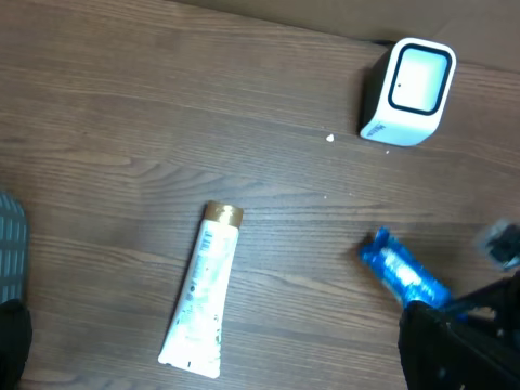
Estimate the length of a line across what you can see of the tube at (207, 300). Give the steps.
Actual size ≈ 21.0 cm
Edges: (187, 369), (236, 208)
Size in the image = √((236 - 187)² + (369 - 208)²) = 168 px
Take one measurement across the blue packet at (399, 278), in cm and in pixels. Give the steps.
Actual size ≈ 5.0 cm
Edges: (389, 289), (417, 261)
Size in the image = √((417 - 389)² + (289 - 261)²) = 40 px
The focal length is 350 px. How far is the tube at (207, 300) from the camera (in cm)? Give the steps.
Depth = focal length · actual size / size in the image = 350 · 21.0 / 168 = 43.8 cm
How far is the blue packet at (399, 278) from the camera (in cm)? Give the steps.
Depth = focal length · actual size / size in the image = 350 · 5.0 / 40 = 43.8 cm
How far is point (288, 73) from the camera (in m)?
0.529
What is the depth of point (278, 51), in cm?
53.4
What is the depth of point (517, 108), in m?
0.551
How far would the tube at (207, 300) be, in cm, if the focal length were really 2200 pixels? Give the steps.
Depth = focal length · actual size / size in the image = 2200 · 21.0 / 168 = 275.0 cm
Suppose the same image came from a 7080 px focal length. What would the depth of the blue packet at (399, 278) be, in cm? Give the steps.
Depth = focal length · actual size / size in the image = 7080 · 5.0 / 40 = 885.0 cm
